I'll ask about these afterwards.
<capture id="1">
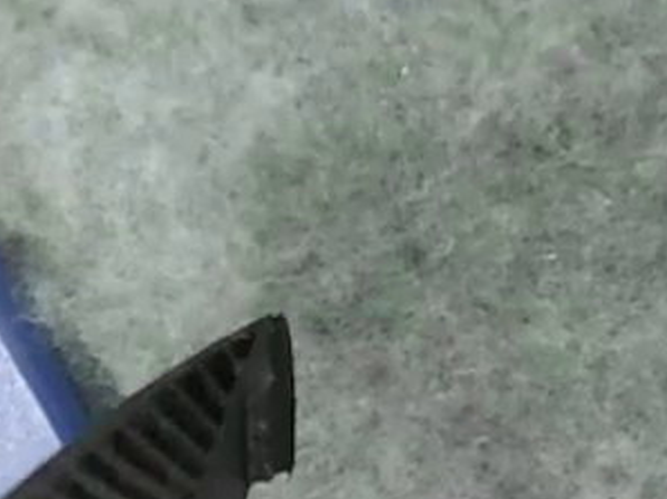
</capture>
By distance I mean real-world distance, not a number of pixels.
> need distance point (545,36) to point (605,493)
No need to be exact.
6 cm
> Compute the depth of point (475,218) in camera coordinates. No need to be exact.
13 cm
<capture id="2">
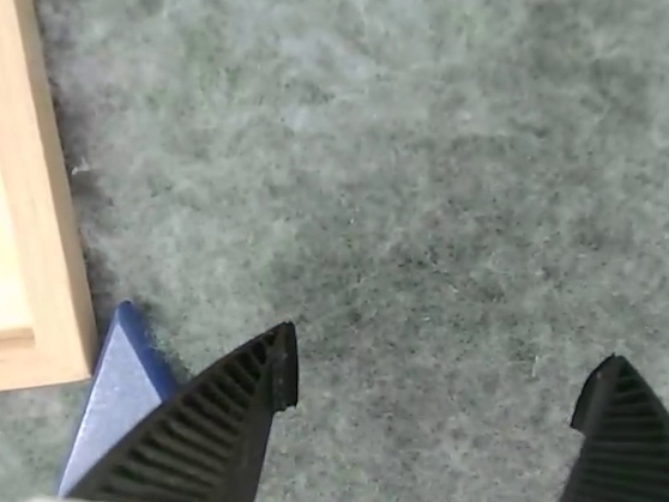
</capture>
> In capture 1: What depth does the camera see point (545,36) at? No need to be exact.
12 cm
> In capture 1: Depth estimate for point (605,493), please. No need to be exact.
14 cm
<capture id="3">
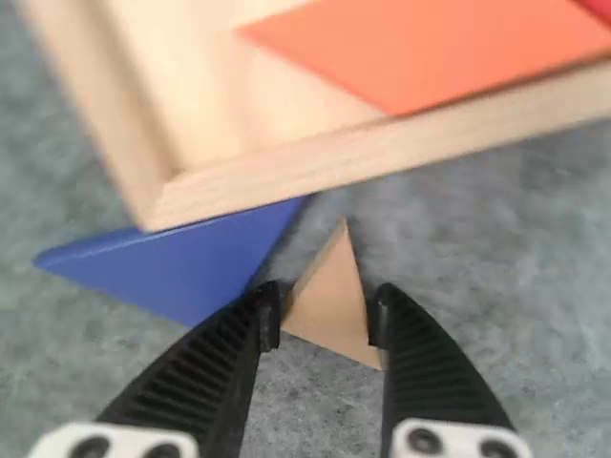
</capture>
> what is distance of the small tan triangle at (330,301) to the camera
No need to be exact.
12 cm
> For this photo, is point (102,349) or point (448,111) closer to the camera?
point (448,111)
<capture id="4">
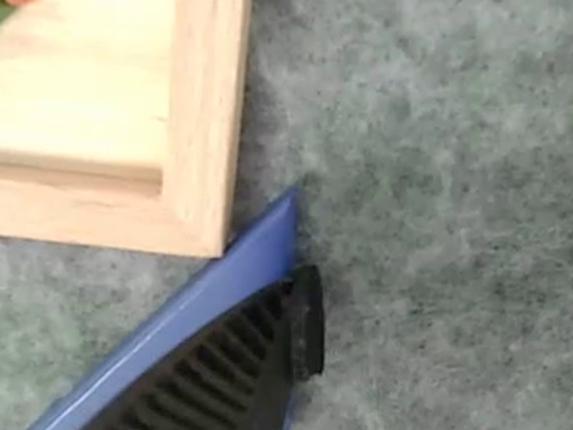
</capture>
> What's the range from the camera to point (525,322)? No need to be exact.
13 cm
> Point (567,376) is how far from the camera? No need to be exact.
13 cm
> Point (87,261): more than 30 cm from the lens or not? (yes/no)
no
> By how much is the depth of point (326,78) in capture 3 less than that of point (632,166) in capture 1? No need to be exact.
3 cm
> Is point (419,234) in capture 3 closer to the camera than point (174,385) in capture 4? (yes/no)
no
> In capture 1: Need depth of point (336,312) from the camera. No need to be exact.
13 cm
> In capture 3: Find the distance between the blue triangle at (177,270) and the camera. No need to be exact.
11 cm
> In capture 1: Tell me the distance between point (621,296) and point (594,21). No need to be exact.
4 cm
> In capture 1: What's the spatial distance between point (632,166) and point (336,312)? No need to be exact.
4 cm
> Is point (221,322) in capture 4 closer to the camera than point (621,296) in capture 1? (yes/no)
yes
